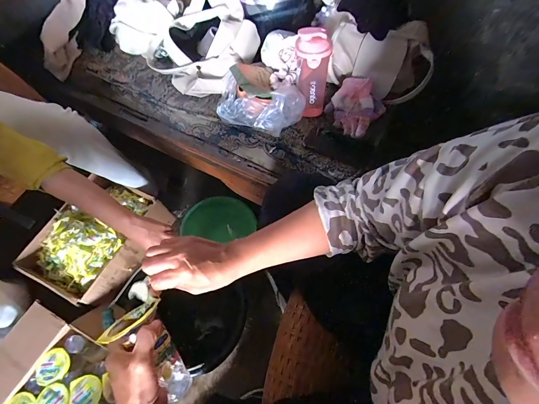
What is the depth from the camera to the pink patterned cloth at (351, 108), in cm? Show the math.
Edge pixels: (372, 82), (334, 125)
Real size across the line of sight ≈ 14.2 cm
Apparent size = √((372 − 334)² + (125 − 82)²) = 57 px
Focal length ≈ 280 px
Distance from the camera = focal length × real size ÷ apparent size = 280 × 14.2 ÷ 57 = 69.8 cm
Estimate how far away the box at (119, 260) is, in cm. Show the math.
Edge pixels: (157, 201), (68, 302)
Real size across the line of sight ≈ 40.1 cm
Apparent size = √((157 − 68)² + (302 − 201)²) = 135 px
Distance from the camera = focal length × real size ÷ apparent size = 280 × 40.1 ÷ 135 = 83.2 cm
